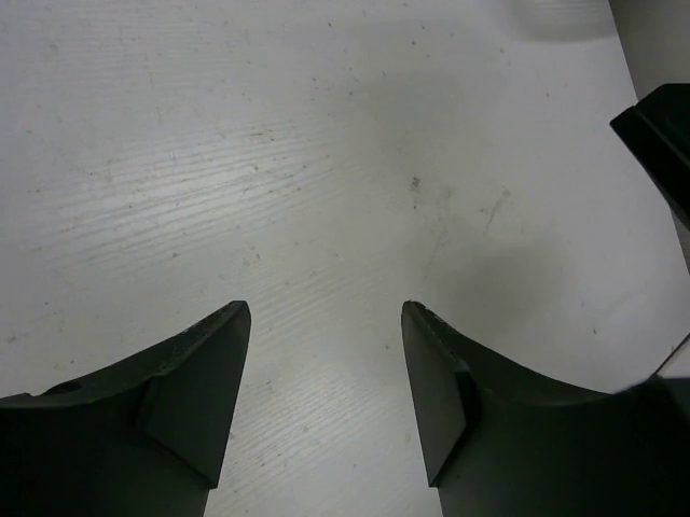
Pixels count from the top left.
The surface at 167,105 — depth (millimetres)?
Approx. 218 mm
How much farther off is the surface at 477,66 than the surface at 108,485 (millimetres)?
Approx. 284 mm
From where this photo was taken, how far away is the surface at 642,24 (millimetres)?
Approx. 506 mm
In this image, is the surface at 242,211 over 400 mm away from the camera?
Nope
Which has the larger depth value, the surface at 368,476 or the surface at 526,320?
The surface at 526,320
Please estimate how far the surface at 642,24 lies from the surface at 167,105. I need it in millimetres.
Approx. 580 mm
